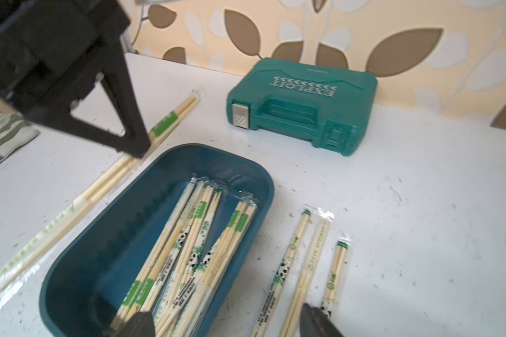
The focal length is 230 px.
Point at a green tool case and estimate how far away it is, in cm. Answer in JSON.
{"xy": [301, 101], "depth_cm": 40.1}
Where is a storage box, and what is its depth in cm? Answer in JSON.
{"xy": [61, 278], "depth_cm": 22.8}
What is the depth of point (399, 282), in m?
0.257
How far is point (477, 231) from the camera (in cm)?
28.9
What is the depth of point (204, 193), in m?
0.346
